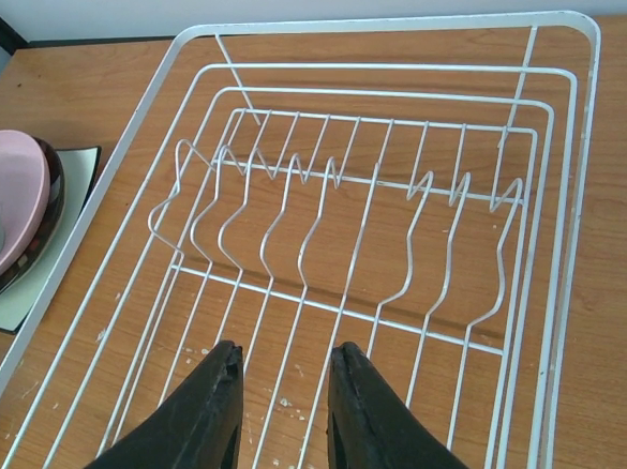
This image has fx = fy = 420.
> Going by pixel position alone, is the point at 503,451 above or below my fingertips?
below
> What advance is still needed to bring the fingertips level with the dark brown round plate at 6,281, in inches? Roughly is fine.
10 inches
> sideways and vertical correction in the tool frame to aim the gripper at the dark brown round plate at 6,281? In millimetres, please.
left: 274 millimetres, down: 171 millimetres
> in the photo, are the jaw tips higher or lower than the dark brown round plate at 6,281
lower
